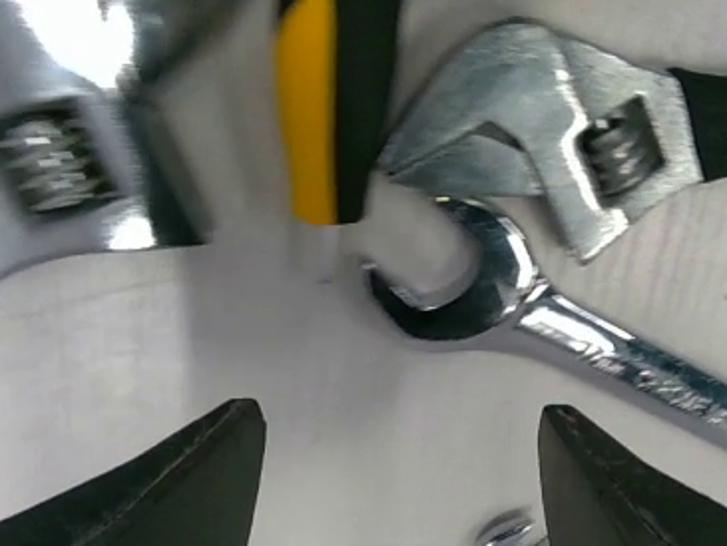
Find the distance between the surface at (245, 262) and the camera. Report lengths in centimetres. Somewhere near 15.9 centimetres.
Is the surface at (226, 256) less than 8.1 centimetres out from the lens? no
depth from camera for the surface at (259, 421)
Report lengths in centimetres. The depth is 15.3 centimetres.
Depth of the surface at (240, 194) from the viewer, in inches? It's 6.1 inches away.
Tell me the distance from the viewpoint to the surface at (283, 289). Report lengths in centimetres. About 16.1 centimetres.
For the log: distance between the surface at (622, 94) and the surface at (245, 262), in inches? I'd say 3.2 inches.
